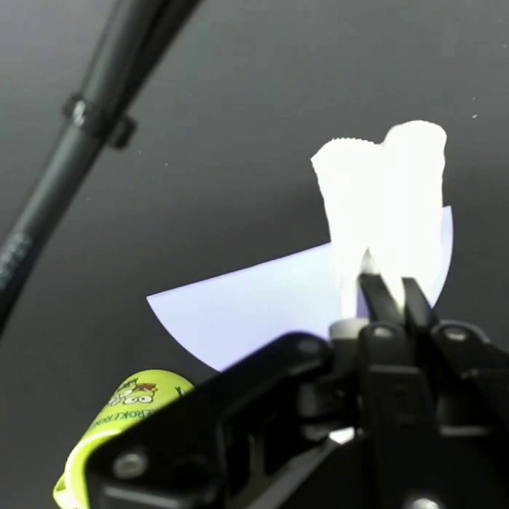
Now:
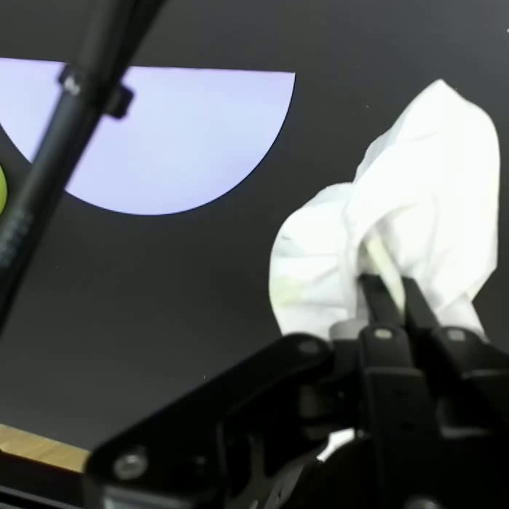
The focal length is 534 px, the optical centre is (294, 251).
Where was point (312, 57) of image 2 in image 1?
[461, 187]
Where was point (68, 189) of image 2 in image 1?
hidden
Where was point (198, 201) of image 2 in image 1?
hidden
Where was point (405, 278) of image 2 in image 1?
moved
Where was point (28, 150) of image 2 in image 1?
[217, 362]
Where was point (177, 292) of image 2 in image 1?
hidden
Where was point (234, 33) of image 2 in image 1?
hidden
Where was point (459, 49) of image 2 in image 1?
out of view
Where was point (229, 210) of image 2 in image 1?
hidden
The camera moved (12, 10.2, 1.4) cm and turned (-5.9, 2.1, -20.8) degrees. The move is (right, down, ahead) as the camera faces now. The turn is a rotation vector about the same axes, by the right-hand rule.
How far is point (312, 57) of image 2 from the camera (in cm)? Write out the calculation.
Same point in image 1: (461, 187)
Lens distortion: small
Without the rotation = (461, 187) rotated by (5.9, -2.1, 20.8) degrees = (464, 193)
Shift in x = 464 - 312 = 152 px
Pixels from centre = 464 - 294 = 170 px
Depth = (focal length * move right - pixels from centre * move ahead) / shift = (534 * 12 - 170 * 1.4) / 152 = (6408 - 238) / 152 = 6170 / 152 = 40.6 cm
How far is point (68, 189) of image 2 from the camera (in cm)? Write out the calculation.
Same point in image 1: hidden, so can't triangulate
Depth ~ 46.2 cm
